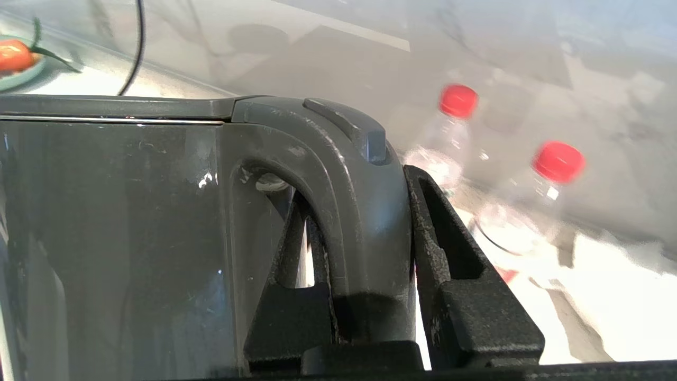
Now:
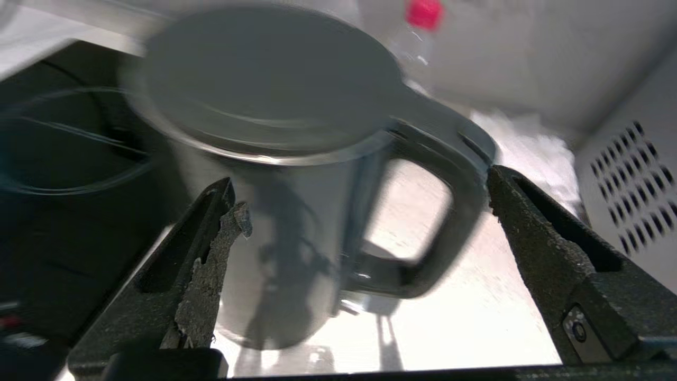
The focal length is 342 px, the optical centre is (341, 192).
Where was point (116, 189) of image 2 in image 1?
hidden
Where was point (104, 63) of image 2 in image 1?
hidden
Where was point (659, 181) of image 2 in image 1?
out of view
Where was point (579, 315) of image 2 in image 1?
on the gripper
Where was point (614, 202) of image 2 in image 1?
out of view
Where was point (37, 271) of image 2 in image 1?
out of view
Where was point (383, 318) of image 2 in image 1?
out of view
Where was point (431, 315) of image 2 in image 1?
out of view
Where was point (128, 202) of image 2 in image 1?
hidden
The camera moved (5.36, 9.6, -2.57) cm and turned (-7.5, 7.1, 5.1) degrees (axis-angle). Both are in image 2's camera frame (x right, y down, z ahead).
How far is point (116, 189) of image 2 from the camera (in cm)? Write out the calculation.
In image 1: hidden, so can't triangulate
Estimated depth ≈ 34.5 cm
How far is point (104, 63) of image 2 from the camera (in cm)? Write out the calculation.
In image 1: hidden, so can't triangulate
Estimated depth ≈ 46.2 cm
